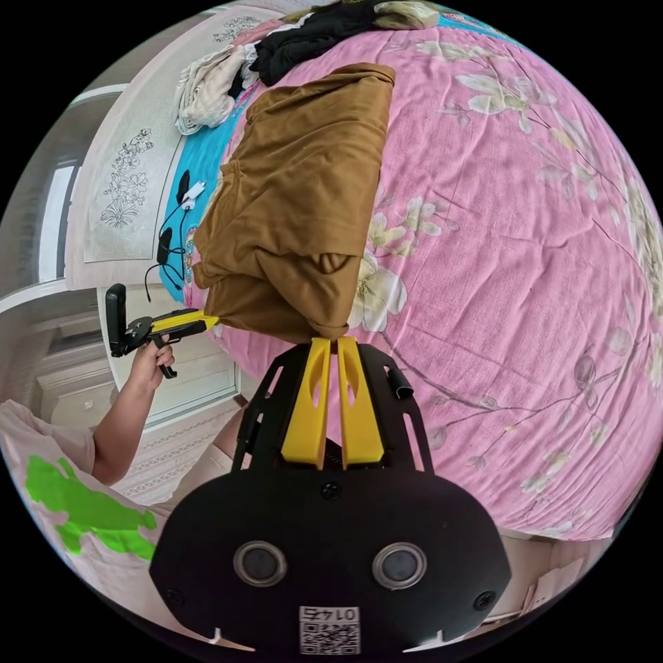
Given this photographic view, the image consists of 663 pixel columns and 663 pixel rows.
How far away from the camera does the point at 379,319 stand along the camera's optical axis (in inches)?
6.97

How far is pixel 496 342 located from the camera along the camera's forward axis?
0.12 metres

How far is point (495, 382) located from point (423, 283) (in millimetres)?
106

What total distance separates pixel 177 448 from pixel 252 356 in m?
1.38

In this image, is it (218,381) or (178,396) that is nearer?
(178,396)

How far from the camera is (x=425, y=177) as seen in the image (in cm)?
13.2

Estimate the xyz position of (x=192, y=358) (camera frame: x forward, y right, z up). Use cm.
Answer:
(118.8, -100.0, -18.6)

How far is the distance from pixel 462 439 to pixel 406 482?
0.524 ft

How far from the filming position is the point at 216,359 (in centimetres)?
139.0

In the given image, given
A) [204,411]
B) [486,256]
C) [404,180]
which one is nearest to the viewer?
[486,256]

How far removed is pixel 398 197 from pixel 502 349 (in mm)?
159

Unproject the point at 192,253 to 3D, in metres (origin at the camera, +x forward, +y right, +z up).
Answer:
(0.429, -0.377, 0.217)

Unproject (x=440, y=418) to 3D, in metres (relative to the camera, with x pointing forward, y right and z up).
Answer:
(0.159, 0.105, -0.083)

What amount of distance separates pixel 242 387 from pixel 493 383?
5.998ft

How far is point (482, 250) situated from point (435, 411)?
148 mm

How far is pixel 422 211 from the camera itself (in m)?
0.14

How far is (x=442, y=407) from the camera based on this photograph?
157mm

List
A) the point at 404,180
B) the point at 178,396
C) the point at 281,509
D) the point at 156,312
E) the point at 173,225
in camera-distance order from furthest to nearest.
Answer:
the point at 178,396, the point at 156,312, the point at 173,225, the point at 404,180, the point at 281,509

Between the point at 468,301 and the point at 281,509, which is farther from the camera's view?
the point at 468,301

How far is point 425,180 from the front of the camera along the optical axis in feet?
0.43

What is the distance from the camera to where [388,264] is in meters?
0.16

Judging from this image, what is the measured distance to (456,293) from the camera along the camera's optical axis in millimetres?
138

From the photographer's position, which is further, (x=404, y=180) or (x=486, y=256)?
(x=404, y=180)
